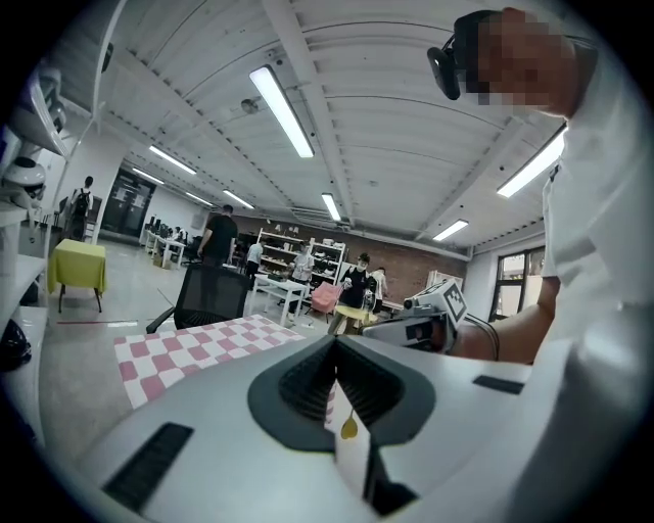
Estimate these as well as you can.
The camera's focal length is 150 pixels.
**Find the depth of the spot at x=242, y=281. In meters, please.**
1.067 m

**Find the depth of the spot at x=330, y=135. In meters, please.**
1.638 m

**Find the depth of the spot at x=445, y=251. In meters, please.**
3.900 m

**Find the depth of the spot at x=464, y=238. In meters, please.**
3.372 m

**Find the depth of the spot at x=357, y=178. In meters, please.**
2.587 m

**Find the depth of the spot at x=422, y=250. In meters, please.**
4.216 m

